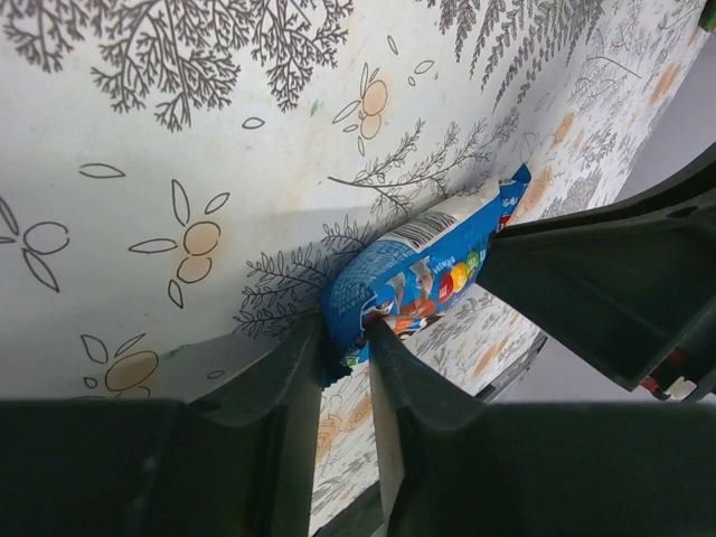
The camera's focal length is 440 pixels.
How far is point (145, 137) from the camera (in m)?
0.08
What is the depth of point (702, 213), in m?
0.14
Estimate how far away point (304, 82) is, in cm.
10.1
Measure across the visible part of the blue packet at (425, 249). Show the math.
Actual size ≈ 3.3 cm
Edge pixels: (409, 221), (456, 301)
Size in the image = sqrt((456 - 409)^2 + (301 - 221)^2) = 93 px
